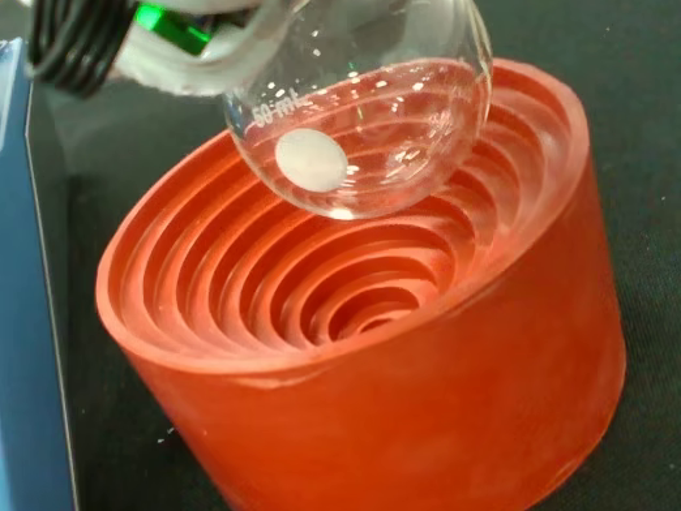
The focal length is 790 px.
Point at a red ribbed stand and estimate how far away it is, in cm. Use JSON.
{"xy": [368, 396], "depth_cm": 11.8}
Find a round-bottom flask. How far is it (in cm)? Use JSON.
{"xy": [368, 116], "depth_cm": 14.1}
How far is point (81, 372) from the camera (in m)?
0.222
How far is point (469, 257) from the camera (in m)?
0.156
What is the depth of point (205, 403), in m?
0.129
